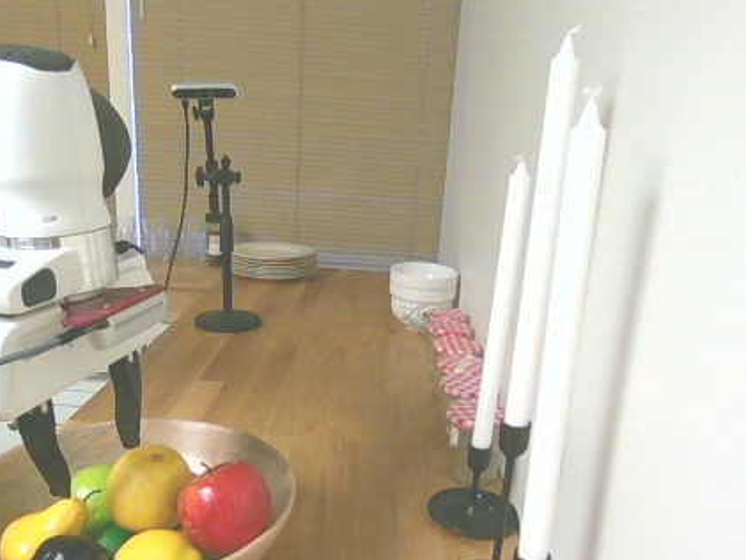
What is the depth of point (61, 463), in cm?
57.0
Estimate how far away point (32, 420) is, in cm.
54.2
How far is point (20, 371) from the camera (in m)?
0.51
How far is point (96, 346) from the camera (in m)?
0.58
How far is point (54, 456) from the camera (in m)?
0.56
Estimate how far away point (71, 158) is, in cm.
49.8
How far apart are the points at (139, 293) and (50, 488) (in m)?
0.18
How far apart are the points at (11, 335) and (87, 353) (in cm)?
8.5
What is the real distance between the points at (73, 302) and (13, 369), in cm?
7.1
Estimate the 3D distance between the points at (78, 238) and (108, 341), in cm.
10.8
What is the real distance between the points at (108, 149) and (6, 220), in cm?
13.8
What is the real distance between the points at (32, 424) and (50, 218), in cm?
16.2
